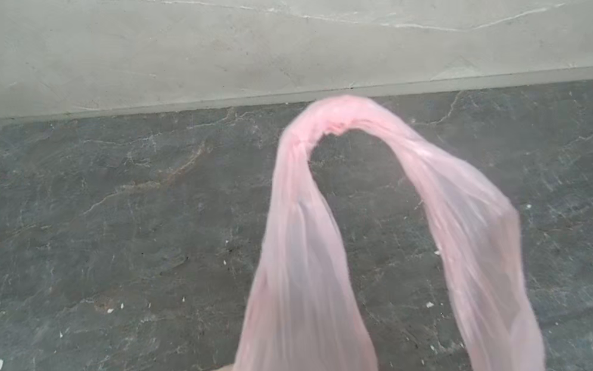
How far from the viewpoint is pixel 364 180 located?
476 millimetres

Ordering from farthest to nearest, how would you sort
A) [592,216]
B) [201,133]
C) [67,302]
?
1. [201,133]
2. [67,302]
3. [592,216]

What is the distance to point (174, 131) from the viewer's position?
56.6 cm

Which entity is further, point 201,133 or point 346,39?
point 201,133

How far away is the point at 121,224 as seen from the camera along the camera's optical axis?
506mm

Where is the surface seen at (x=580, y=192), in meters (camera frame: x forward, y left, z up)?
(0.423, -0.305, -0.008)

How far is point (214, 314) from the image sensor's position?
42.8 centimetres

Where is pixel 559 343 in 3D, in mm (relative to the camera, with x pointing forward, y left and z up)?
(358, -243, -137)

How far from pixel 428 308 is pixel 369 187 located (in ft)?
0.47

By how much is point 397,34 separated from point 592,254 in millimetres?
311

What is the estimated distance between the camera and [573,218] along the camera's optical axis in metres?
0.41

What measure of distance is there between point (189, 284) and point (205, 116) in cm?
22.8

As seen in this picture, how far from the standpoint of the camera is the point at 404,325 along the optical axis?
1.275 feet

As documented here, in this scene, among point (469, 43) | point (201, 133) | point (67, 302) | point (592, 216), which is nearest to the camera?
point (592, 216)

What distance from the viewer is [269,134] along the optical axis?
534mm

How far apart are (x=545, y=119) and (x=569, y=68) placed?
8.5cm

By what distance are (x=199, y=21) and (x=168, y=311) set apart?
0.32 meters

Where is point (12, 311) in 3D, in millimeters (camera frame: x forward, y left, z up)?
(473, 333, -139)

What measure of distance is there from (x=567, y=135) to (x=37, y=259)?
65.3cm

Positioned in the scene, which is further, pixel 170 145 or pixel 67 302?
pixel 170 145

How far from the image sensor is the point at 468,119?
492 millimetres

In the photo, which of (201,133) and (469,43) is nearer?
(469,43)

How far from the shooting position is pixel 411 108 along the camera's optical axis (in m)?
0.52
